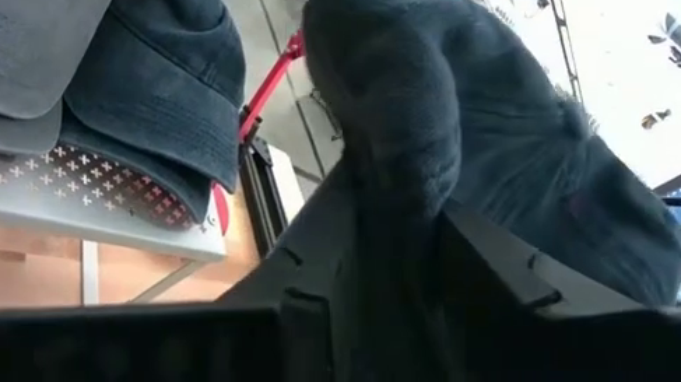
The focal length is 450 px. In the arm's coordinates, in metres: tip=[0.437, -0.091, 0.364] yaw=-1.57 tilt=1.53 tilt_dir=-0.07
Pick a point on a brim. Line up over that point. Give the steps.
Brim: pixel (4, 18)
Spot straight below the gripper: (399, 213)
Offset right in the picture ~ -0.109 m
Offset up in the picture ~ 0.119 m
Picture right, in the arm's axes = (cos(yaw), sin(yaw)) = (cos(-1.57), sin(-1.57)) = (0.001, -1.000)
Picture up, in the arm's axes = (-sin(yaw), cos(yaw)) = (1.000, 0.001)
Move = offset right * picture right + offset up * picture up = -0.109 * (0.001, -1.000) + 0.119 * (1.000, 0.001) = (0.119, 0.109) m
Goal = tip + move = (0.437, -0.091) + (0.119, 0.109) = (0.556, 0.018) m
Distance to move = sqrt(0.119**2 + 0.109**2) = 0.161 m
Lined up before moving (within 0.02 m)? 0.161 >= 0.02, so no
